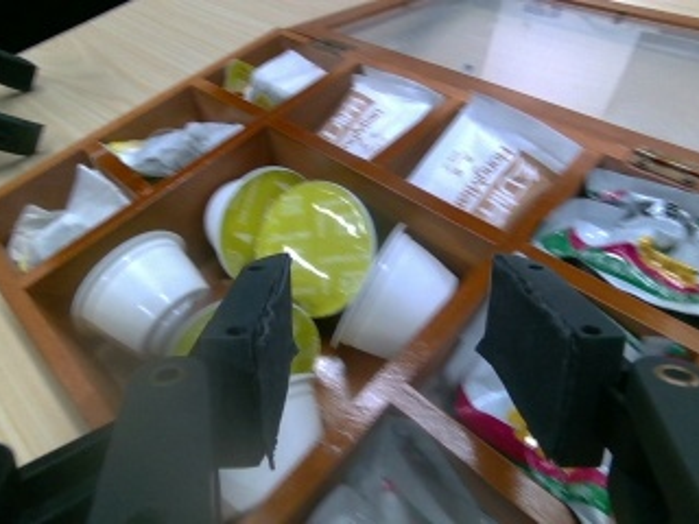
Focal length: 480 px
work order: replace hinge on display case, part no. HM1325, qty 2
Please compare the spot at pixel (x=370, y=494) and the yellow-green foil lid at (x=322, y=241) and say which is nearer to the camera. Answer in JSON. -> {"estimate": "spot at pixel (x=370, y=494)"}
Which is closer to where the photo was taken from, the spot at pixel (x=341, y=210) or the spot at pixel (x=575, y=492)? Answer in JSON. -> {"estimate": "spot at pixel (x=575, y=492)"}
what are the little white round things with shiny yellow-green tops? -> they're small plastic cups sealed with foil lids.
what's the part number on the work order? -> HM1325
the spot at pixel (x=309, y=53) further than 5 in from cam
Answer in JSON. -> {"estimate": true}
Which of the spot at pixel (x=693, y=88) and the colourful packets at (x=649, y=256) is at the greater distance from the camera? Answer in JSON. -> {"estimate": "spot at pixel (x=693, y=88)"}
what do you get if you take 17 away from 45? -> 28
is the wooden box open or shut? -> it's open, with its lid swung back.
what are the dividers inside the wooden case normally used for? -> they're used to keep different items sorted into separate sections.
